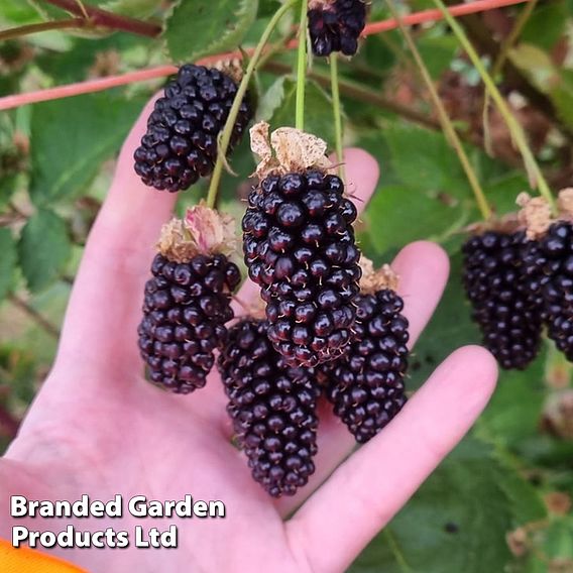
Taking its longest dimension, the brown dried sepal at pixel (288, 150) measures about 17 millimeters.
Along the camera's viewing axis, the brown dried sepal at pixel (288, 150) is 240 millimeters out.
